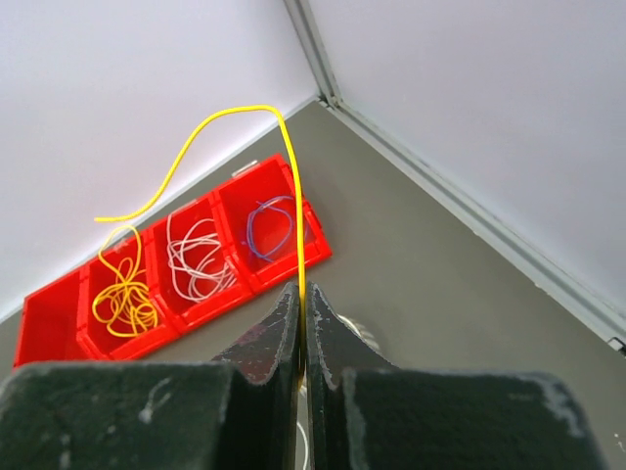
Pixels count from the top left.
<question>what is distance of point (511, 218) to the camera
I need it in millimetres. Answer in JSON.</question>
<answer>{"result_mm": 469}</answer>
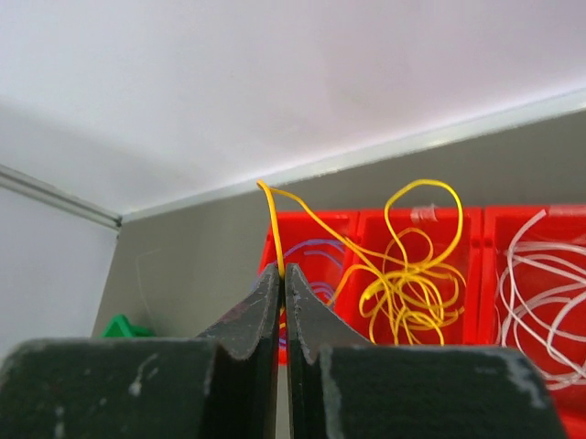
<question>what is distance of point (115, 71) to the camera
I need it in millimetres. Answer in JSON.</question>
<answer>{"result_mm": 445}</answer>
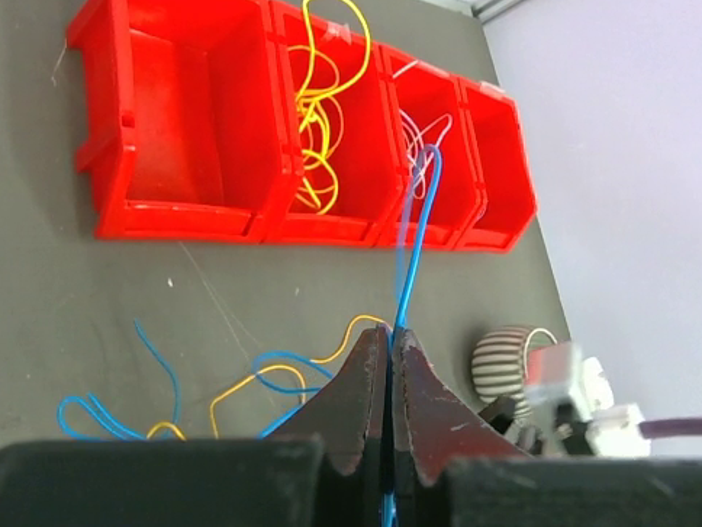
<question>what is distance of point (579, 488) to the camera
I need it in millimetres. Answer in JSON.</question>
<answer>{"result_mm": 31}</answer>
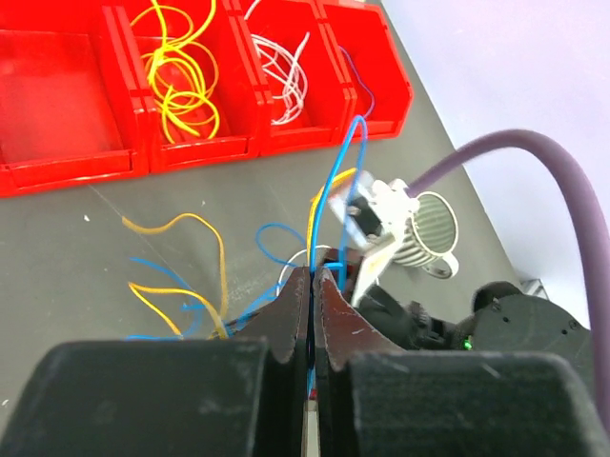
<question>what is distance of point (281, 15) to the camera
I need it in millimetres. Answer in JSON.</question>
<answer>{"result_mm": 456}</answer>
